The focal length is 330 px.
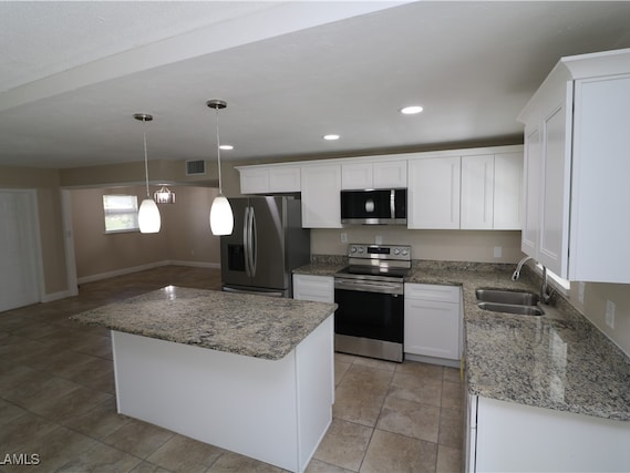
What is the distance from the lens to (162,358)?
2316 millimetres

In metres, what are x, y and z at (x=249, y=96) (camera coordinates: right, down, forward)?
(-0.40, -0.86, 2.00)

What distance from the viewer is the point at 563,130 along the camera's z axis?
1.24m

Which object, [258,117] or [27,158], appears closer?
[258,117]

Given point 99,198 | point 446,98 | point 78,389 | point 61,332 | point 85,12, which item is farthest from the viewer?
point 99,198

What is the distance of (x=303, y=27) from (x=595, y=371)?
1.89m

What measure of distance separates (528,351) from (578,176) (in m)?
0.92

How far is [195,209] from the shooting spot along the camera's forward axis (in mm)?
8646

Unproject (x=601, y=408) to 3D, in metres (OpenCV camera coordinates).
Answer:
(1.05, 0.63, 1.18)

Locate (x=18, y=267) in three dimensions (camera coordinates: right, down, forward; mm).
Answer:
(-4975, 520, 5498)

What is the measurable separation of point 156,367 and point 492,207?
127 inches

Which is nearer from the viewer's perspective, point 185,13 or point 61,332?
point 185,13

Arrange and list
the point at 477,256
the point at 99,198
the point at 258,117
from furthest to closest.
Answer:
the point at 99,198 → the point at 477,256 → the point at 258,117

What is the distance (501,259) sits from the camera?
344 cm

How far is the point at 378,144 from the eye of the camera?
354 cm

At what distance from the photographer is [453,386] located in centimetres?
291

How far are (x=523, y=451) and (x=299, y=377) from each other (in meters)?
1.13

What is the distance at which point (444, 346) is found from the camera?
10.5 ft

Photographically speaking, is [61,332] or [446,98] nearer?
[446,98]

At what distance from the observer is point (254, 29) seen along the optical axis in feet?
4.33

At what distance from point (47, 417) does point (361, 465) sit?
247 cm

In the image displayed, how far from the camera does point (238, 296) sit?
265 centimetres

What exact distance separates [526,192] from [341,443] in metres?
1.99
